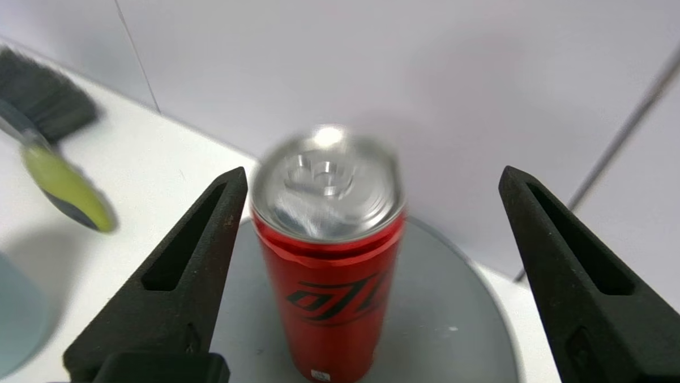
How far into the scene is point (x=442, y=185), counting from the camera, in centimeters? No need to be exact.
27 cm.
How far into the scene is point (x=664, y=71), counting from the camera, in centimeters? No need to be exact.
16 cm.
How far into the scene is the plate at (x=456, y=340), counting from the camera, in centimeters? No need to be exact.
25 cm.
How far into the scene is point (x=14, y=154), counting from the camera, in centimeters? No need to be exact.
38 cm.
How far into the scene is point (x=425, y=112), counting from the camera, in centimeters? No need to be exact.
24 cm.
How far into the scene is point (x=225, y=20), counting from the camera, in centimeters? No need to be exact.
28 cm.
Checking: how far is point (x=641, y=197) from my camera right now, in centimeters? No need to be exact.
20 cm.
